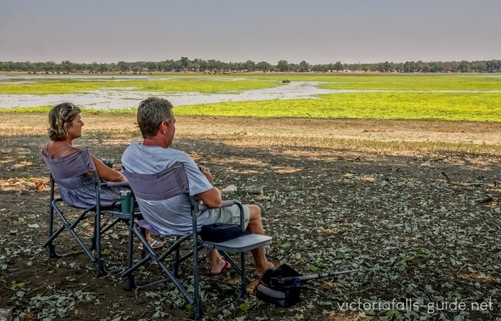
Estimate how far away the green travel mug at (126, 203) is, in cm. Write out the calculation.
Edge pixels: (125, 190), (126, 214)
True span: about 24.4 cm
Span in pixels = sqrt((126 - 125)^2 + (214 - 190)^2) = 24 px
Focal length: about 490 px
Depth = focal length * true span / span in pixels = 490 * 24.4 / 24 = 498.2 cm
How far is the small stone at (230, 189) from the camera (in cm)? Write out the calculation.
Edge pixels: (222, 189), (237, 188)
True span: about 29.5 cm
Span in pixels = sqrt((237 - 222)^2 + (189 - 188)^2) = 15 px
Depth = focal length * true span / span in pixels = 490 * 29.5 / 15 = 963.7 cm
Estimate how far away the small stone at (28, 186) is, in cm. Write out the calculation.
Edge pixels: (21, 186), (36, 186)
True span: about 29.8 cm
Span in pixels = 36 - 21 = 15 px
Depth = focal length * true span / span in pixels = 490 * 29.8 / 15 = 973.5 cm
